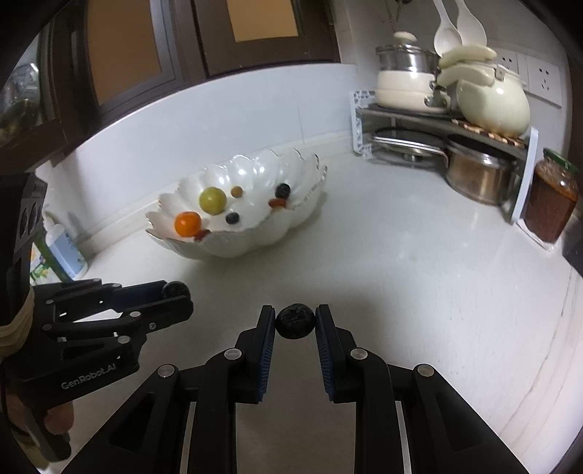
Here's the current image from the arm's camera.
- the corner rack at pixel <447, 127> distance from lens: 26.9 centimetres
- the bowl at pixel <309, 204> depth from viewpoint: 26.2 centimetres
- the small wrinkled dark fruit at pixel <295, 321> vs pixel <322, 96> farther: Pixel <322, 96>
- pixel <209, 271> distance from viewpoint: 27.7 centimetres
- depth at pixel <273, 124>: 44.2 centimetres
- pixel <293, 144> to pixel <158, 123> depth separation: 15.2 centimetres
